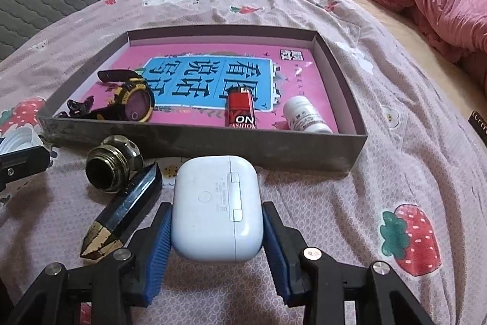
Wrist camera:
Which side edge, right or left, would the dark pointed crystal leave the frame through if it took the shortest horizontal path out?
Answer:
left
To make the centring error on the dark pointed crystal worse, should the camera be rotated left or right?
Answer:
right
